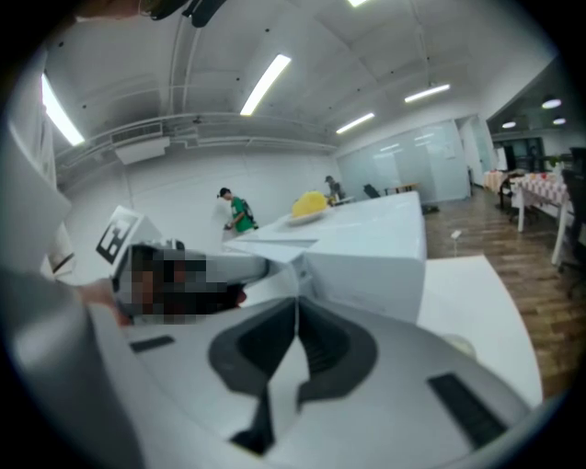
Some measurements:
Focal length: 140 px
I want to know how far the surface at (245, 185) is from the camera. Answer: 313.4 cm
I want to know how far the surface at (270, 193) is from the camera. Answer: 353.5 cm
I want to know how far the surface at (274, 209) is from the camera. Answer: 361.6 cm
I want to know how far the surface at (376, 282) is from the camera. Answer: 8.5 cm
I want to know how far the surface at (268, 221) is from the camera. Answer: 350.1 cm
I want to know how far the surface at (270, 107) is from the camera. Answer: 278.0 cm
